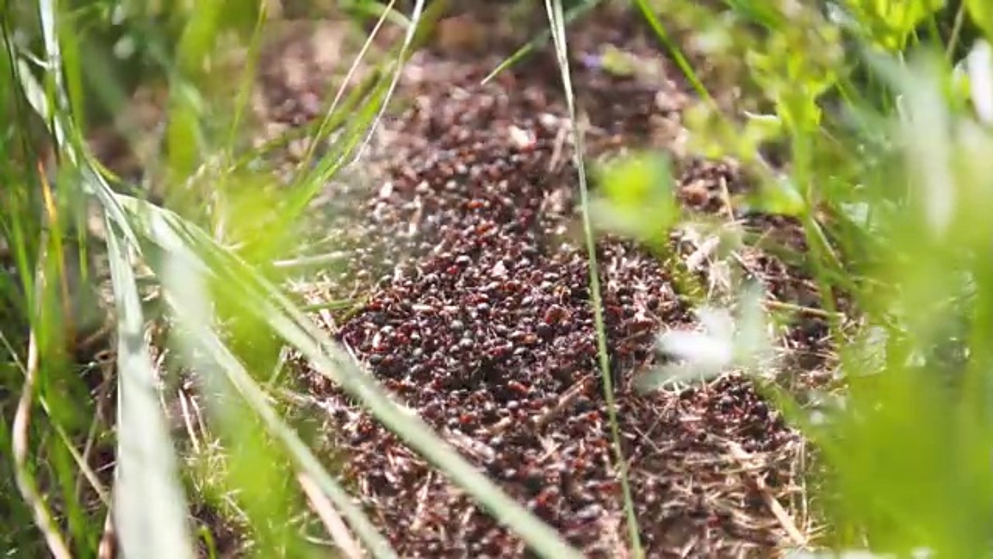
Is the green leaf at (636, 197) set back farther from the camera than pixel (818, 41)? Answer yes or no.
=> No.
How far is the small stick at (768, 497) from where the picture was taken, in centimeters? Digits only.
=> 52.0
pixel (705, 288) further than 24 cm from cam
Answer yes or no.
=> Yes.
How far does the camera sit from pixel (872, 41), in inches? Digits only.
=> 21.2
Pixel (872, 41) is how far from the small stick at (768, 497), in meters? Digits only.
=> 0.140
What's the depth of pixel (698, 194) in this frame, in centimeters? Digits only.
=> 62.4
